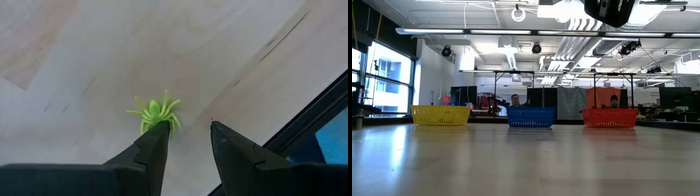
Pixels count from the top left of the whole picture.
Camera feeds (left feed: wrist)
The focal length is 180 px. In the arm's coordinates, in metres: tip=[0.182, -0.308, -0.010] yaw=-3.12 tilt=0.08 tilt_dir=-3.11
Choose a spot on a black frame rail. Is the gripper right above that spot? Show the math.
Black frame rail: at (310, 116)
Going straight down, the gripper lands at: (190, 129)
Offset right in the picture ≈ 0.077 m
Offset up in the picture ≈ 0.006 m
Picture right, in the arm's axes = (cos(yaw), sin(yaw)) = (cos(-3.12), sin(-3.12)) = (-1.000, -0.022)
Picture up, in the arm's axes = (-sin(yaw), cos(yaw)) = (0.022, -1.000)
Move = offset right × picture right + offset up × picture up = 0.077 × (-1.000, -0.022) + 0.006 × (0.022, -1.000) = (-0.077, -0.008) m
Target = tip + move = (0.182, -0.308) + (-0.077, -0.008) = (0.105, -0.316) m
Distance to move = √((-0.077)² + (-0.008)²) = 0.077 m
Lined up (within 0.02 m)? 0.077 ≥ 0.02, so no
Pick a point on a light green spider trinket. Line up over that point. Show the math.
Light green spider trinket: at (155, 112)
Going straight down, the gripper lands at: (190, 129)
Offset right in the picture ≈ -0.022 m
Offset up in the picture ≈ 0.013 m
Picture right, in the arm's axes = (cos(yaw), sin(yaw)) = (cos(-3.12), sin(-3.12)) = (-1.000, -0.022)
Picture up, in the arm's axes = (-sin(yaw), cos(yaw)) = (0.022, -1.000)
Move = offset right × picture right + offset up × picture up = -0.022 × (-1.000, -0.022) + 0.013 × (0.022, -1.000) = (0.022, -0.013) m
Target = tip + move = (0.182, -0.308) + (0.022, -0.013) = (0.204, -0.321) m
Distance to move = √(0.022² + (-0.013)²) = 0.026 m
Already lined up (within 0.02 m)? 0.026 ≥ 0.02, so no
